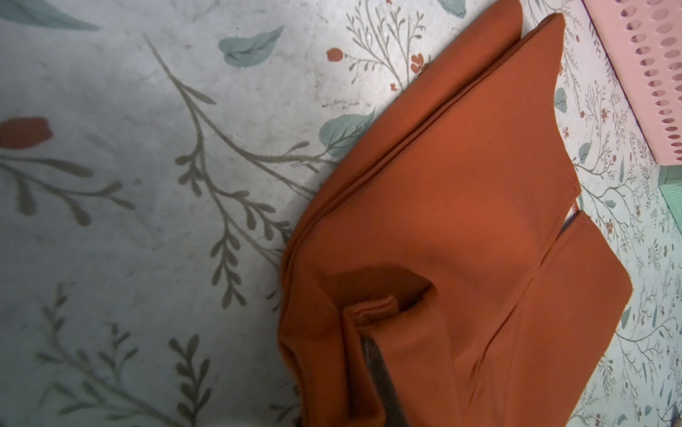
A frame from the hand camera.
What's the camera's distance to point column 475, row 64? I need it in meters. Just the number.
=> 0.145
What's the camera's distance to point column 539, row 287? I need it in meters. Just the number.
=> 0.183
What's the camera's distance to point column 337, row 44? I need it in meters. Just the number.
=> 0.110
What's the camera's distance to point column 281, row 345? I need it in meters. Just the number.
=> 0.094
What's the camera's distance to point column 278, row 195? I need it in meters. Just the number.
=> 0.099
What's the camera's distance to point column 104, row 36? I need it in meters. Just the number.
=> 0.075
